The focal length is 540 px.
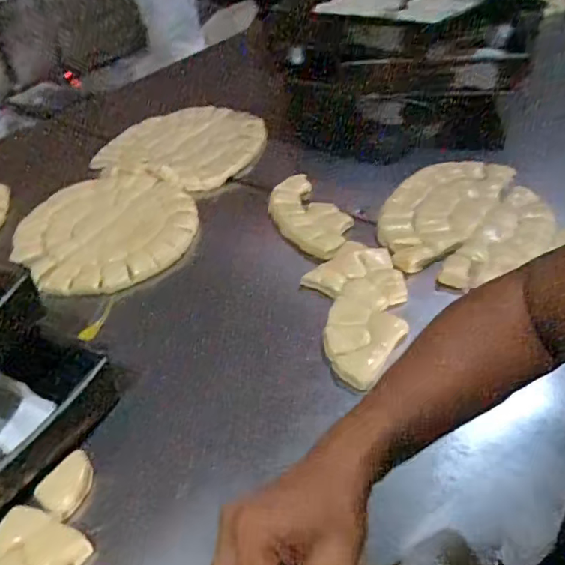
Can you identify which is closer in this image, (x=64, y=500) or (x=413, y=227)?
(x=64, y=500)

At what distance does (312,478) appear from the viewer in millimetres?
314

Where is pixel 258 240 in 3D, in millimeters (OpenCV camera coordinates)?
(-35, -63, 805)

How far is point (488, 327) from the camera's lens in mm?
378

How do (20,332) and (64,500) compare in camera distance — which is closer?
(64,500)

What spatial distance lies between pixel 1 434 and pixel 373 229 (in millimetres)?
568

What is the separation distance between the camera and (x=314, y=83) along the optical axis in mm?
773

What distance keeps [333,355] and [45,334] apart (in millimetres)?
357

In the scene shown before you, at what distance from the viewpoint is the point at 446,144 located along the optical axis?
108.5cm

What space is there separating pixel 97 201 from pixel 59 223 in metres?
0.085

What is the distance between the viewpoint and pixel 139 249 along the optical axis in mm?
818

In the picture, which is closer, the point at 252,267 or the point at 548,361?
the point at 548,361

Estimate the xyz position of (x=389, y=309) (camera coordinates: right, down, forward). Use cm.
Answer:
(13.7, 3.5, 69.7)

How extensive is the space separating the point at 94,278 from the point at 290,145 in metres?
0.401

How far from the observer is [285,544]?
28.3 centimetres

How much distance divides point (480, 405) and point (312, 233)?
0.481m

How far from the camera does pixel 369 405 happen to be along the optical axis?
0.364 m

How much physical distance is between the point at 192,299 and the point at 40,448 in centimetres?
26.9

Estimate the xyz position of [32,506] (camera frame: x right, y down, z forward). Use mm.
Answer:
(-244, 219, 529)

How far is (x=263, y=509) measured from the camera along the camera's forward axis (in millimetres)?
295

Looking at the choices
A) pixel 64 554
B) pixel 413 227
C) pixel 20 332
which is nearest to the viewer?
pixel 64 554

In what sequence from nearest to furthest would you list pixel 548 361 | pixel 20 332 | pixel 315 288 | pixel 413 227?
pixel 548 361 → pixel 20 332 → pixel 315 288 → pixel 413 227

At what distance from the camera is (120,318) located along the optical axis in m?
0.737
